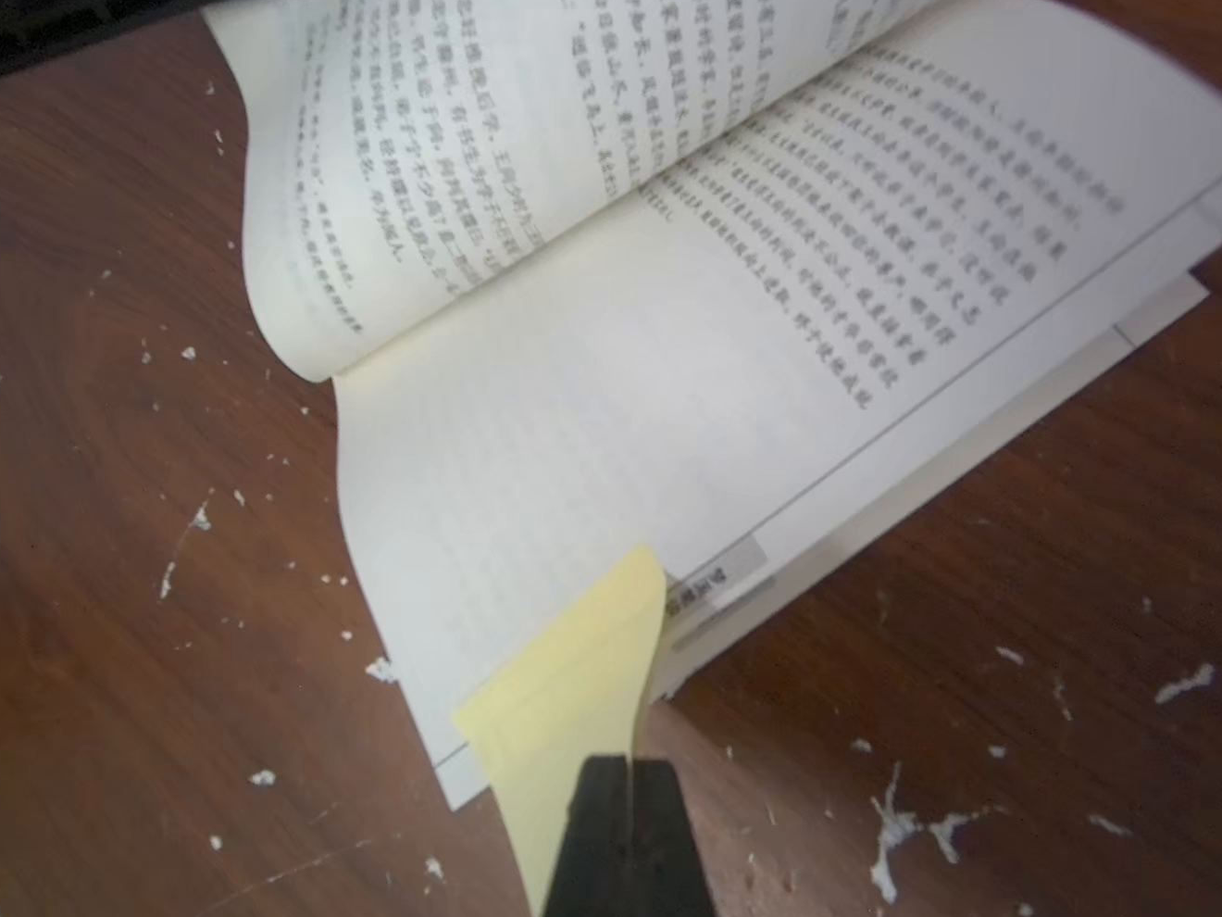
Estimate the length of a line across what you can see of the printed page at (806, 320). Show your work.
Actual size ≈ 25.4 cm
Opposite edges: (366, 597), (1192, 79)
Size in pixels = √((1192 − 366)² + (597 − 79)²) = 975 px
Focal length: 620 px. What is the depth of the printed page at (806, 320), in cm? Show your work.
Depth = focal length × actual size ÷ size in pixels = 620 × 25.4 ÷ 975 = 16.2 cm
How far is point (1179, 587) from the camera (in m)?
0.137
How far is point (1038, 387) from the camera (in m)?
0.150
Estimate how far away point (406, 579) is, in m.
0.184
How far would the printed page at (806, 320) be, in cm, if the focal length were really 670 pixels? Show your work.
Depth = focal length × actual size ÷ size in pixels = 670 × 25.4 ÷ 975 = 17.5 cm
